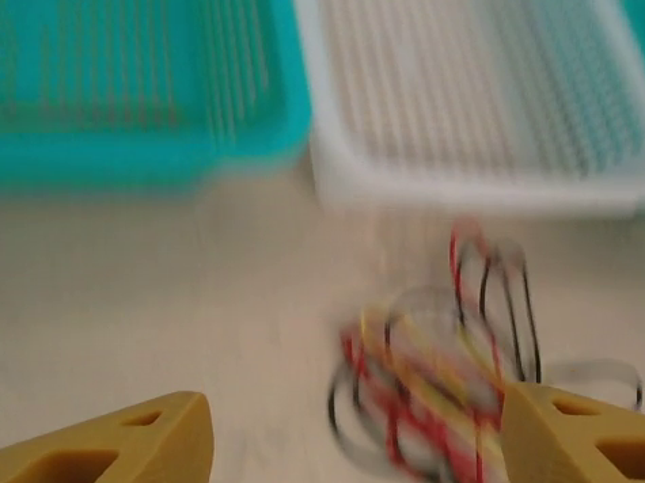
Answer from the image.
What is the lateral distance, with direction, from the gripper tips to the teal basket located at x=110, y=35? 15.7 cm left
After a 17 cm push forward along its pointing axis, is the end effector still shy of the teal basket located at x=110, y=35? Yes
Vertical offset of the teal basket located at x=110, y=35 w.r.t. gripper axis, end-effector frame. 2.8 cm up
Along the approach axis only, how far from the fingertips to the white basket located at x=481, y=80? Roughly 39.9 cm
